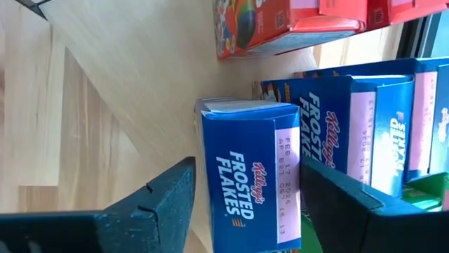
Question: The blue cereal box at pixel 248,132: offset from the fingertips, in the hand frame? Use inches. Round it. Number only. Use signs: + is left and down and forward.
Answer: +0, -1, +0

